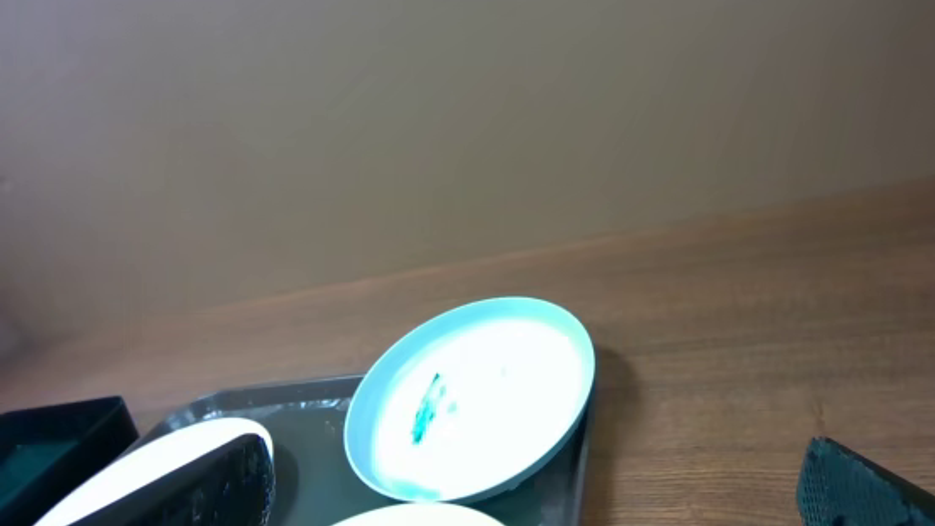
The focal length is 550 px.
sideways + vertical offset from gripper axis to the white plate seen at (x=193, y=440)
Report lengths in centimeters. Left 28 centimeters and down 24 centimeters
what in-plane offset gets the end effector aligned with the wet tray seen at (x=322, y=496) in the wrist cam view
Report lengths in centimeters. Left 14 centimeters and down 22 centimeters
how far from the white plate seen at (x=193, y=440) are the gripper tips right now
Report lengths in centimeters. 45 centimeters
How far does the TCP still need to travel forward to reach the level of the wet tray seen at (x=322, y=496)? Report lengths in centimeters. 19 centimeters
